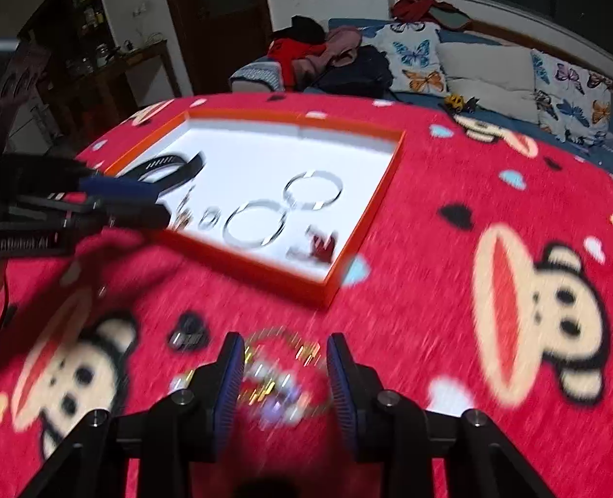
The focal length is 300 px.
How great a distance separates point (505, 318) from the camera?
6.32 inches

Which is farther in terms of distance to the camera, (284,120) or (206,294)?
(284,120)

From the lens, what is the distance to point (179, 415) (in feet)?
0.208

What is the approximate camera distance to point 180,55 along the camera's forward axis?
1.949 m

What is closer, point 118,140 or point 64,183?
point 64,183

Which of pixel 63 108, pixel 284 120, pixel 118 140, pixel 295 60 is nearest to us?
pixel 284 120

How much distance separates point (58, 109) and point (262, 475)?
4.865 meters

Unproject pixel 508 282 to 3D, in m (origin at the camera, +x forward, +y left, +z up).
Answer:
(0.178, -0.147, -0.022)

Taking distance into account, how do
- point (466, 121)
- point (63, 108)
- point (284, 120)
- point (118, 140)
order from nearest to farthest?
1. point (284, 120)
2. point (466, 121)
3. point (118, 140)
4. point (63, 108)

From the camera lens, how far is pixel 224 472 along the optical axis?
116mm

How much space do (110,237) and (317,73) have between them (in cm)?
135.5

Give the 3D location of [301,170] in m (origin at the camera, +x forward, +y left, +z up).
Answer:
(0.276, 0.004, 0.075)

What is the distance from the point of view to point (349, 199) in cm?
24.0

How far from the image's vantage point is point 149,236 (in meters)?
0.236

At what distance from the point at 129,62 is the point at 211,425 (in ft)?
8.345

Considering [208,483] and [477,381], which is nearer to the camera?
[208,483]

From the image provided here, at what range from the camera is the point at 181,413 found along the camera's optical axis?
0.064m

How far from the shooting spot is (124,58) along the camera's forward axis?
62.43 inches

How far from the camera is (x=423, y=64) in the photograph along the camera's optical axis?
50.58 inches

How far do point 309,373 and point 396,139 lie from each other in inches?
8.91

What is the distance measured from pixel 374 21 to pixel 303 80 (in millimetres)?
681

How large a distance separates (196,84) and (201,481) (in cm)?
271.4

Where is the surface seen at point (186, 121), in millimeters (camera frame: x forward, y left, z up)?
(371, 168, 186)
